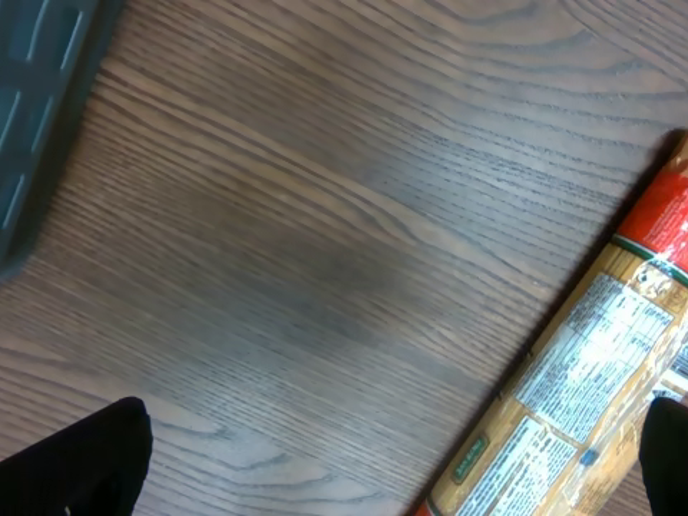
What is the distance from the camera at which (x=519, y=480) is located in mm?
237

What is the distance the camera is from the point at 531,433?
0.23 meters

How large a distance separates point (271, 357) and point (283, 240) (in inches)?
2.68

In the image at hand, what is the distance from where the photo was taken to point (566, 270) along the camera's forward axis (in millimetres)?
249

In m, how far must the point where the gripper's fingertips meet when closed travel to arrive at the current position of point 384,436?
0.19

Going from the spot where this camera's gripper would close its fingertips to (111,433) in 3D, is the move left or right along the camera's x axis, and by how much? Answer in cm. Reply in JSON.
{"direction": "left", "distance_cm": 5.0}

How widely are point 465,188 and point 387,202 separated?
4.2cm

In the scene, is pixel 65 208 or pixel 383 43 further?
pixel 65 208

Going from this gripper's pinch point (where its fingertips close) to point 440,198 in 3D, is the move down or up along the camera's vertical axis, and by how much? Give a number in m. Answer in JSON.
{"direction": "up", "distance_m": 0.066}

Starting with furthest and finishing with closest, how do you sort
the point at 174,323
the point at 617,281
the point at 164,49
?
the point at 174,323 → the point at 164,49 → the point at 617,281

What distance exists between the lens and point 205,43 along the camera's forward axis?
0.24 meters

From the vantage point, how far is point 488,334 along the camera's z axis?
0.26 m

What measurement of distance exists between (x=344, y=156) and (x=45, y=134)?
13.3cm

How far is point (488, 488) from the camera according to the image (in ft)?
0.80

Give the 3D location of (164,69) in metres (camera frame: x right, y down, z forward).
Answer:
(-0.090, -0.095, 0.244)

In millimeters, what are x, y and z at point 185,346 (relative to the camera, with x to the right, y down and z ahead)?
(-88, 50, 271)

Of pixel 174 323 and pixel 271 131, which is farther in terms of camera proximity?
pixel 174 323

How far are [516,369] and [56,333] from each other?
261 millimetres

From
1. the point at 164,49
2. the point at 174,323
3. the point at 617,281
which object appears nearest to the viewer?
the point at 617,281

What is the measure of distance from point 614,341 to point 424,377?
103 millimetres

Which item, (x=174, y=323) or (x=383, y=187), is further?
(x=174, y=323)

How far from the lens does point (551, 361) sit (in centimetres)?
23.4

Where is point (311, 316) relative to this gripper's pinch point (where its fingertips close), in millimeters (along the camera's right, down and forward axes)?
(-26, -2, 169)

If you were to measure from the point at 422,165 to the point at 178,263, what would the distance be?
0.465 feet

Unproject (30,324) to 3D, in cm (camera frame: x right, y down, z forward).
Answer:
(-17.3, 3.7, 27.5)

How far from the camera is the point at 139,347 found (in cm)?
27.3

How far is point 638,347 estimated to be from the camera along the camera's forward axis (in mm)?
220
